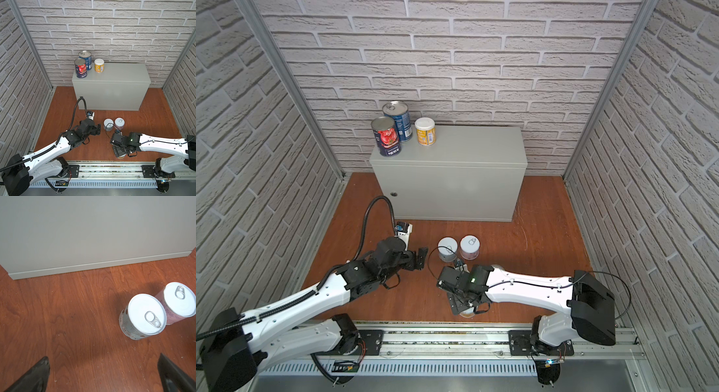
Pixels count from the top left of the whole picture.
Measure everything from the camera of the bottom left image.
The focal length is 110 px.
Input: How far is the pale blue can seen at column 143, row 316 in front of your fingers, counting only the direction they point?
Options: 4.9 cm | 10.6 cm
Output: 10.6 cm
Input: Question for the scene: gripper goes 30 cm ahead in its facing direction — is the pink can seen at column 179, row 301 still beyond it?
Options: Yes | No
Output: No
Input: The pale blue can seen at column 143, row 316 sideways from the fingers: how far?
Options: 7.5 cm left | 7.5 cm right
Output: 7.5 cm right
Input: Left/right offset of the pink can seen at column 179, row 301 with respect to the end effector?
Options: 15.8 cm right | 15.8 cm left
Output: 15.8 cm right
